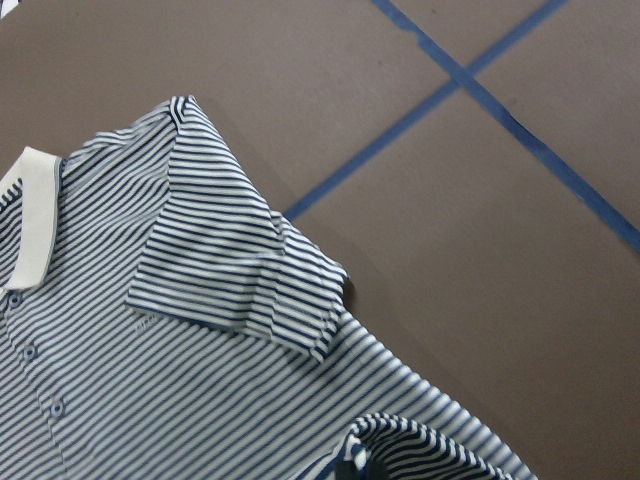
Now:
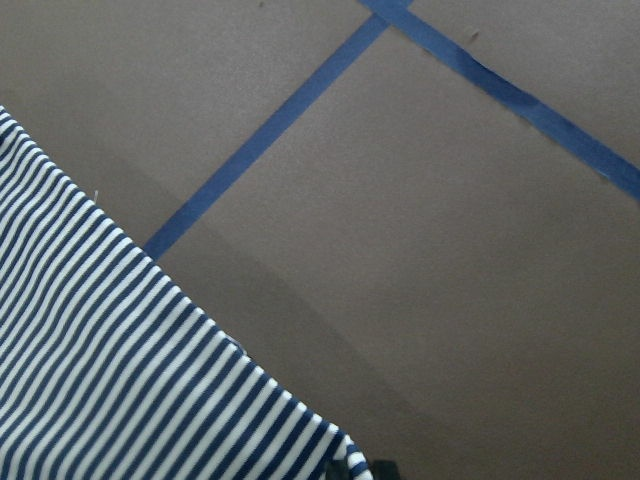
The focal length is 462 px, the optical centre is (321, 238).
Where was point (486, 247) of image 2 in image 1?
[500, 232]
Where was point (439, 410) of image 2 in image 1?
[458, 321]
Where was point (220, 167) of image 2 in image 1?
[342, 165]
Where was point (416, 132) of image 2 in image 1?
[468, 158]
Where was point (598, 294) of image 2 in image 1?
[563, 267]
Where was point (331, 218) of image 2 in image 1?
[408, 204]
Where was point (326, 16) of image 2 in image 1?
[421, 76]
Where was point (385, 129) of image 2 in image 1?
[449, 153]
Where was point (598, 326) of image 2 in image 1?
[559, 285]
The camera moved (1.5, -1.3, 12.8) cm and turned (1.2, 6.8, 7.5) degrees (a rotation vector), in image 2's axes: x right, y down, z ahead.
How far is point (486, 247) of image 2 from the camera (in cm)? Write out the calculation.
Match in image 1: (500, 232)
Lens distortion: small
Without the rotation = (500, 232) rotated by (-1.2, -6.8, -7.5) degrees = (438, 223)
Shift in x = 438 - 486 = -48 px
Pixels from centre = 438 - 321 = 117 px
Depth = (focal length * move right - pixels from centre * move ahead) / shift = (462 * 1.5 - 117 * 12.8) / (-48) = (693 - 1497.6) / (-48) = -804.6 / (-48) = 16.8 cm
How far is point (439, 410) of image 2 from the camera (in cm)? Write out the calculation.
Match in image 1: (458, 321)
Lens distortion: small
Without the rotation = (458, 321) rotated by (-1.2, -6.8, -7.5) degrees = (411, 314)
Shift in y = 314 - 410 = -96 px
Pixels from centre = 314 - 238 = 76 px
Depth = (focal length * move down - pixels from centre * move ahead) / shift = (462 * (-1.3) - 76 * 12.8) / (-96) = (-600.6 - 972.8) / (-96) = -1573.4 / (-96) = 16.4 cm
